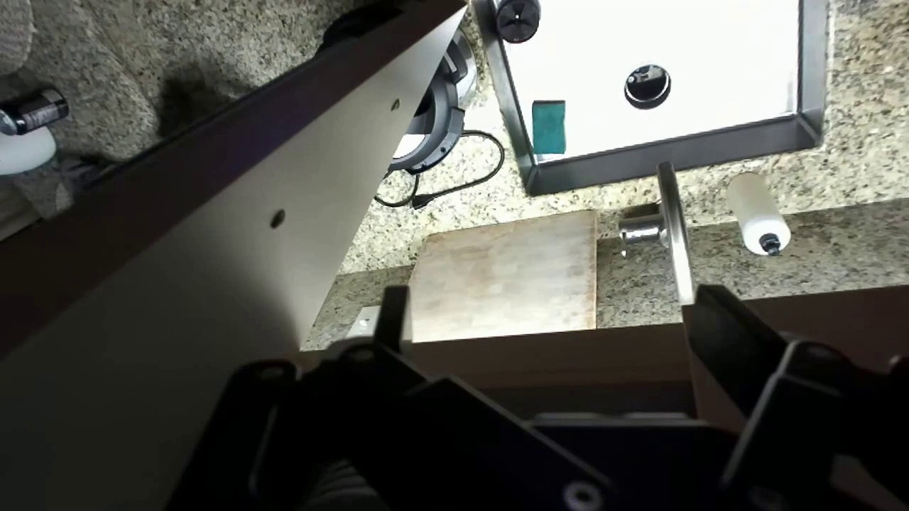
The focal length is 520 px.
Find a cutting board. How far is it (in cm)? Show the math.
Location: (503, 279)
Edges: (409, 284), (595, 269)
Size in the image = √((595 - 409)² + (284 - 269)²) = 187 px
Physical size ≈ 37.3 cm
Distance = focal length · physical size / size in the image = 520 · 37.3 / 187 = 103.7 cm
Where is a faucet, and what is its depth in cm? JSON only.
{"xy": [642, 226], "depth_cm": 97.9}
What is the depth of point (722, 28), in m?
0.967
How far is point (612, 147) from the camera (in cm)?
114.2
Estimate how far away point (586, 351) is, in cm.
42.1
